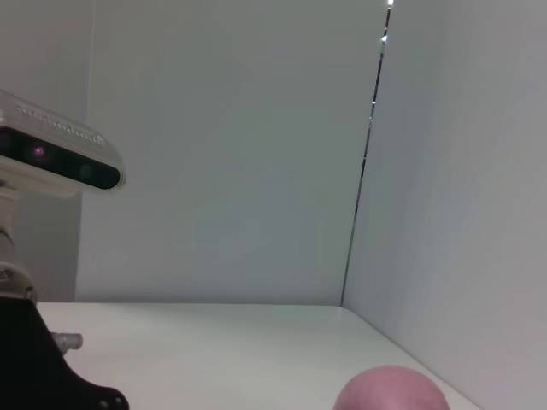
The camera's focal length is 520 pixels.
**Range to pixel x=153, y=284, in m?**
0.73

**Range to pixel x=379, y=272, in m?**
0.74

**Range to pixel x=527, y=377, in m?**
0.49

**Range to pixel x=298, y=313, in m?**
0.76

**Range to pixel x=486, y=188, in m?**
0.55

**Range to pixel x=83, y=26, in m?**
0.65

